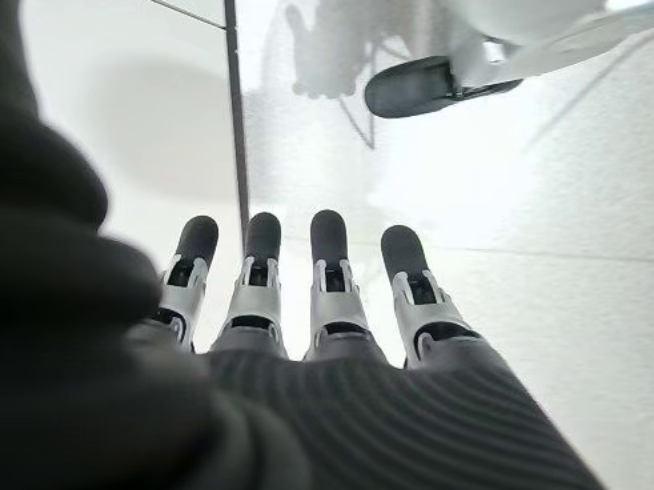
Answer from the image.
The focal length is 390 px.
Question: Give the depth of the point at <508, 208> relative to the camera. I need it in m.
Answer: I'd say 0.552 m.

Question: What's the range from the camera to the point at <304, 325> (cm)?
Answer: Its depth is about 65.3 cm.

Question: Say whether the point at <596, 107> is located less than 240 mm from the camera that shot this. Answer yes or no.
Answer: no

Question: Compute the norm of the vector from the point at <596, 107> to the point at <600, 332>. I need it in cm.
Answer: approx 28.6 cm

